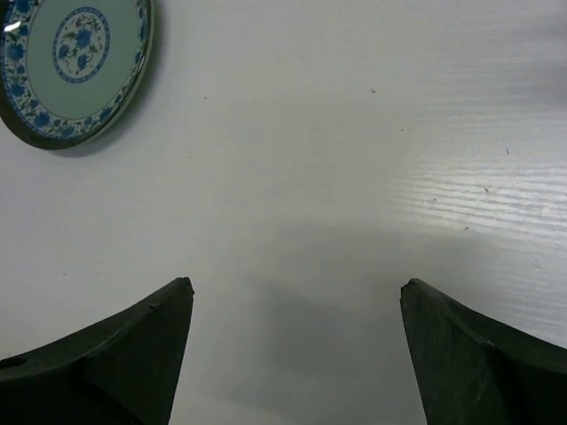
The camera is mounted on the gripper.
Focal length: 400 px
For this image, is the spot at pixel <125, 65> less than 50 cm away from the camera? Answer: yes
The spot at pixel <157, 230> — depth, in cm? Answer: ~24.8 cm
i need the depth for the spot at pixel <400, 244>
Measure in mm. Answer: ~191 mm
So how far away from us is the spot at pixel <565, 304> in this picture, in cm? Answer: ~16.2 cm
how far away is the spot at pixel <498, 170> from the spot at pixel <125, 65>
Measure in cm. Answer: ~22.9 cm
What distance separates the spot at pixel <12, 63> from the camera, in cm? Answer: ~30.6 cm
